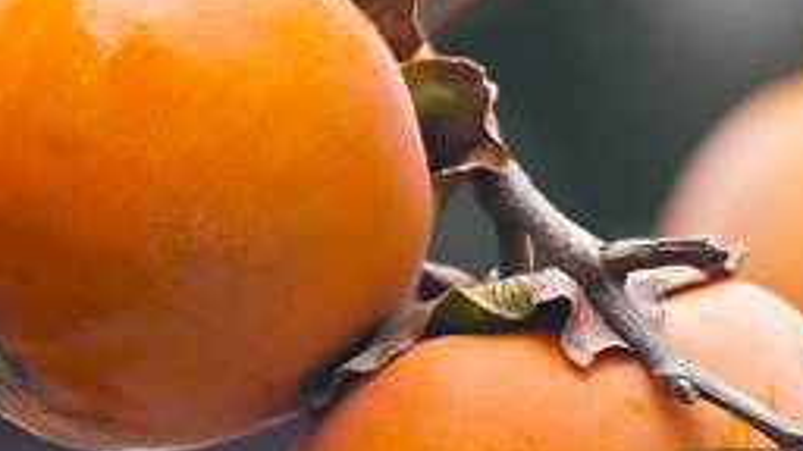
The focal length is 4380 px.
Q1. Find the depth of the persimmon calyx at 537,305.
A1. Somewhere near 48.9 cm.

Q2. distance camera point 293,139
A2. About 47.5 cm.

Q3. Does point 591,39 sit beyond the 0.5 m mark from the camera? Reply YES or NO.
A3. YES

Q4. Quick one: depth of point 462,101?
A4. It's about 49.7 cm away.

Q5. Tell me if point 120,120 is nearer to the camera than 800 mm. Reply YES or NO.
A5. YES

